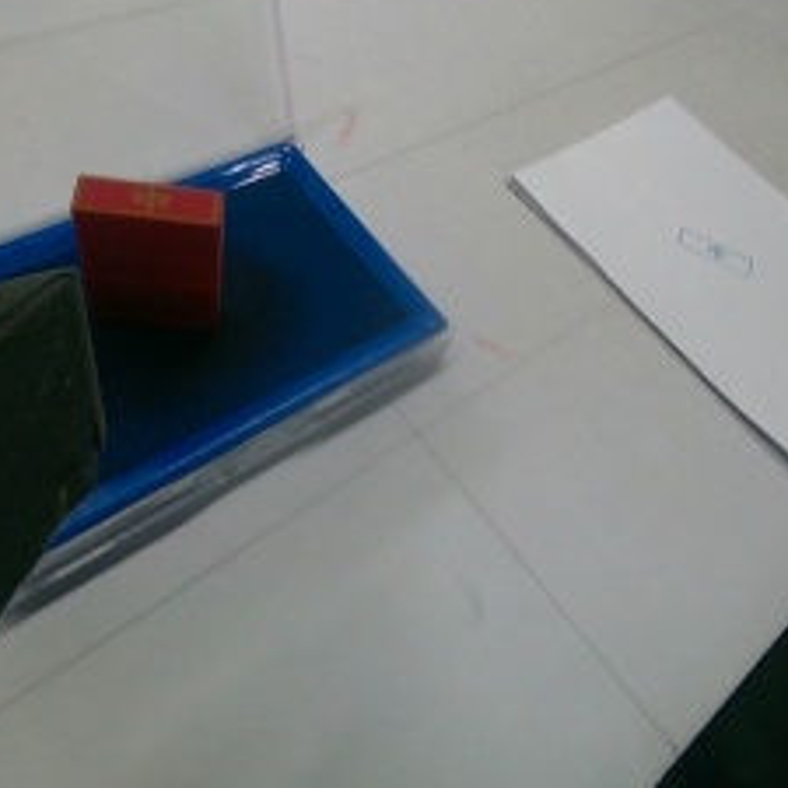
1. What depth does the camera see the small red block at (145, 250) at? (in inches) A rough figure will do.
~7 in.
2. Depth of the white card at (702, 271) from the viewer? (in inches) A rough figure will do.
~11 in.
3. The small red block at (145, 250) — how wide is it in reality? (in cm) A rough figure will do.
~3 cm.
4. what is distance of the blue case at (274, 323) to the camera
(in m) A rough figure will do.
~0.21 m.
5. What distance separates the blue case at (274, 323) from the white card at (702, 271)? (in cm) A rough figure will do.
~16 cm.
